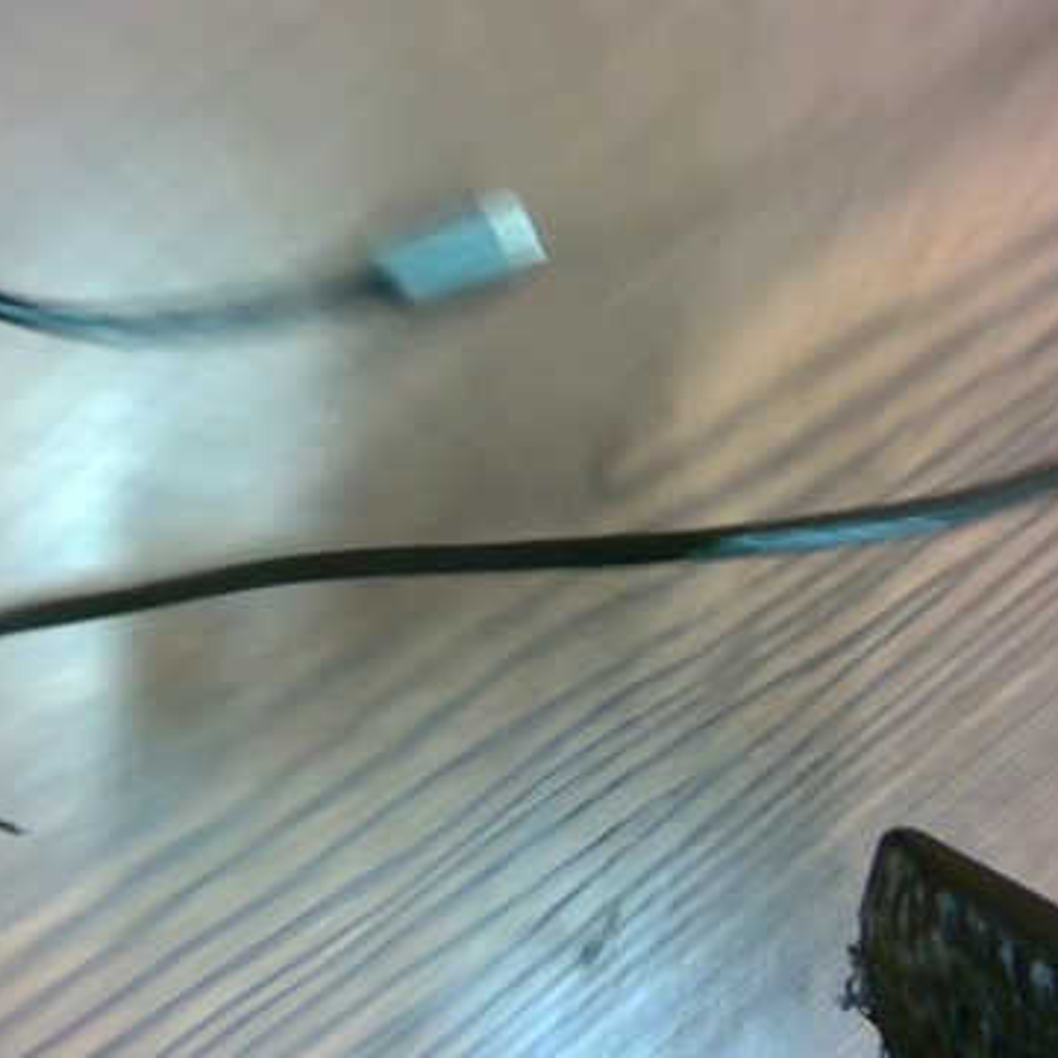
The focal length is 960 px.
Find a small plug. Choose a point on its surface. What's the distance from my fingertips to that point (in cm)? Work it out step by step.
Where the fingertips would meet: pixel (403, 875), depth ≈ 9.5 cm
Small plug: pixel (468, 251), depth ≈ 19.1 cm
Ahead = object depth − fingertip depth = 19.1 − 9.5 = 9.6 cm
Right of the fingertips ≈ 1.3 cm
Down from the fingertips ≈ -9.0 cm
Total distance = √(ahead² + right² + down²) = √(9.6² + 1.3² + (-9.0)²) = 13.2 cm
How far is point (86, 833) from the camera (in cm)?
19.6
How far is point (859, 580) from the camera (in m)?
0.205
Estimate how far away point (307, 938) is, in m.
0.202
